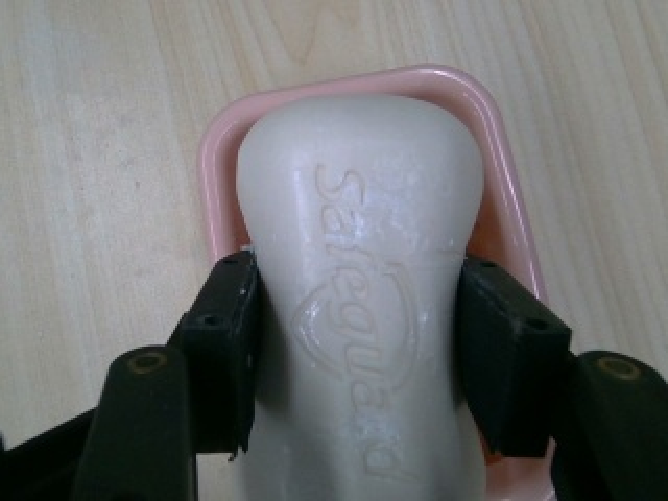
Question: Could you work out the distance between the white soap bar at (358, 303) and the pink soap dish at (216, 178)? Measure in millimetres.
Answer: 66 mm

Question: which one closer to camera, the white soap bar at (358, 303) or point (583, 230)?
Answer: the white soap bar at (358, 303)

Question: camera to the pink soap dish at (216, 178) distance pls
Measure in millimetres.
Answer: 120 mm

Question: Q: distance between point (583, 230) and point (213, 105)? Measure in millimetres.
Answer: 134 mm

